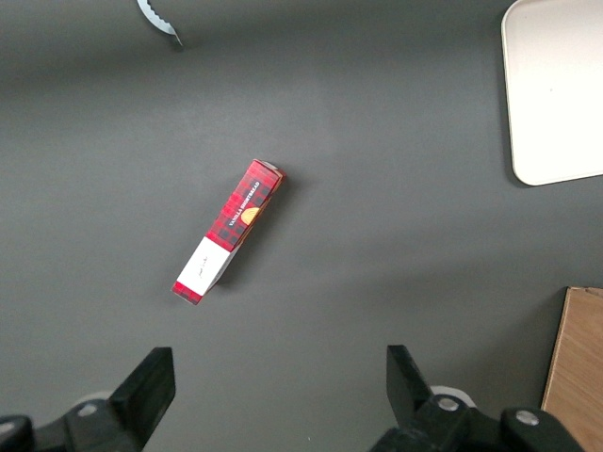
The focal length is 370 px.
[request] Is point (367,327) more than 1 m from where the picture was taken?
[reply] No.
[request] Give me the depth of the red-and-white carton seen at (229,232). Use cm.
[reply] Roughly 45.9 cm from the viewpoint.
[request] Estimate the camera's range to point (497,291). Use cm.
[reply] Its depth is about 55.7 cm.
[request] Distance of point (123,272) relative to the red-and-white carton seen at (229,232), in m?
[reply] Best guess: 0.221 m.
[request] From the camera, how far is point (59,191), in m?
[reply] About 0.544 m.
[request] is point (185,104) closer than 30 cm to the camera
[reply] No.
